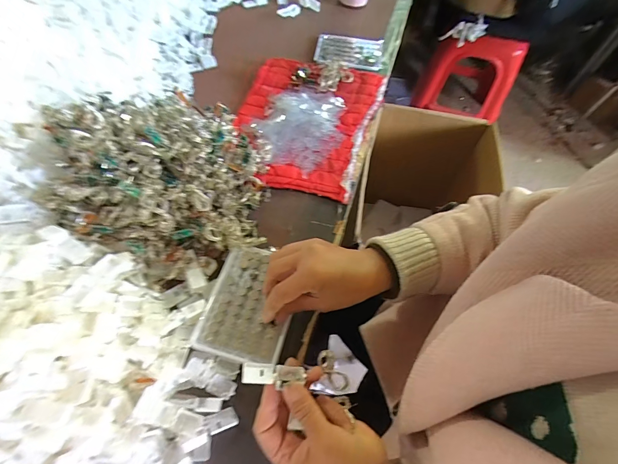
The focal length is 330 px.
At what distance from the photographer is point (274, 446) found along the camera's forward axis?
28.1 cm

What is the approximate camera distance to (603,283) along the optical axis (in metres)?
0.21

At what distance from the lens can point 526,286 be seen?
0.733 ft

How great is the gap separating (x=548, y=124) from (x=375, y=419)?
1761 millimetres

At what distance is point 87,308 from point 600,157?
2.01m

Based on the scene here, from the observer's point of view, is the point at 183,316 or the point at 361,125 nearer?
the point at 183,316

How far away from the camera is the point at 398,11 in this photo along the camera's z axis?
740mm

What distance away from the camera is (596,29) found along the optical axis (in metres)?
1.59

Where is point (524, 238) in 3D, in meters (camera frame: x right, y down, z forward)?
(0.162, 0.005, 0.246)

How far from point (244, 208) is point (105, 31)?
1.383 feet

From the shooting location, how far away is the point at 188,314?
357mm

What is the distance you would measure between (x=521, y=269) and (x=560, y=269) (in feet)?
0.08

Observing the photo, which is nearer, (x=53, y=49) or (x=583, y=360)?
(x=583, y=360)

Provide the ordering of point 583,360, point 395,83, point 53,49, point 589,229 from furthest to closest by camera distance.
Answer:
1. point 395,83
2. point 53,49
3. point 589,229
4. point 583,360

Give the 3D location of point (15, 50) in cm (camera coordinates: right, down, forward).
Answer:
(-40.4, -25.0, 44.8)

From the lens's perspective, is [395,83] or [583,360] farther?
[395,83]

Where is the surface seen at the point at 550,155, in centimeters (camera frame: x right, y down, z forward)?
(111.9, -35.7, 151.3)

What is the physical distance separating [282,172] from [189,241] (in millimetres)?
174

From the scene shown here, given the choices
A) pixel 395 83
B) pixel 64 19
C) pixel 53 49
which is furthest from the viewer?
pixel 395 83

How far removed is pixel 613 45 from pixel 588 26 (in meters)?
0.19

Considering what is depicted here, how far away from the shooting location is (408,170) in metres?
1.11

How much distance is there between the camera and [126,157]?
0.37m

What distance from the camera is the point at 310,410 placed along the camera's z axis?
281mm
